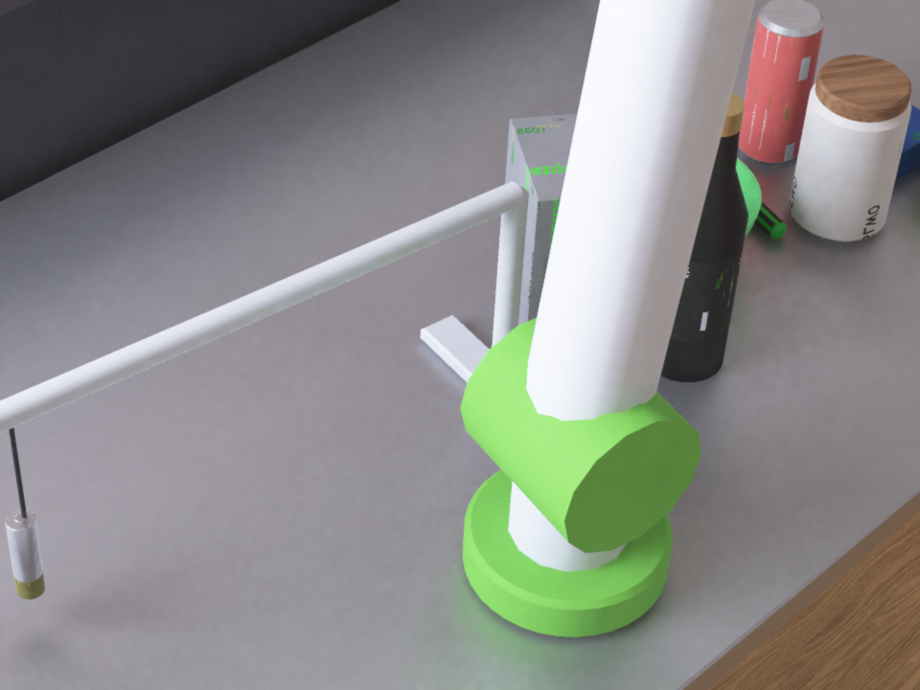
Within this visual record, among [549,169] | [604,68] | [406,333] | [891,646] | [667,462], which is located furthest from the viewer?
[891,646]

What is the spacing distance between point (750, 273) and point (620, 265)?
0.464 meters

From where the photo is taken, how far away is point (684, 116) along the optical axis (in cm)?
111.5

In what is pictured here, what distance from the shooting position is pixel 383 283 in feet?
5.228

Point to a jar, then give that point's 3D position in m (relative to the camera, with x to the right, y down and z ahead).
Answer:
[850,148], at (0.299, -0.151, 1.585)

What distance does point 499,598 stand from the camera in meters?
1.339

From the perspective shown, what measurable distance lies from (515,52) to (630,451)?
669 mm

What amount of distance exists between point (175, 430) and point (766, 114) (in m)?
0.562

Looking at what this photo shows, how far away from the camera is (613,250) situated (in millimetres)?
1171

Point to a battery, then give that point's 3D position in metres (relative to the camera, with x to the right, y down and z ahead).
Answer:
(25,554), at (-0.269, 0.129, 1.279)

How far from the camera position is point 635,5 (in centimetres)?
108.2

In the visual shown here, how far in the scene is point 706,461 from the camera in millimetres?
1466

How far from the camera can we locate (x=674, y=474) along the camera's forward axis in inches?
50.88

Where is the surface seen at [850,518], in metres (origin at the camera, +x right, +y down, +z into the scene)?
(0.270, 0.120, 1.430)

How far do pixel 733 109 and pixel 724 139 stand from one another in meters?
0.021

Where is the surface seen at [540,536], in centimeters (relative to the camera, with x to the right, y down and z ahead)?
(5.1, 12.2, 132.5)

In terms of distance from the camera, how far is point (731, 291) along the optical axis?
1481 mm

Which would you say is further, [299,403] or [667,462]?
[299,403]

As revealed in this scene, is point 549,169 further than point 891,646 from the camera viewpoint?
No
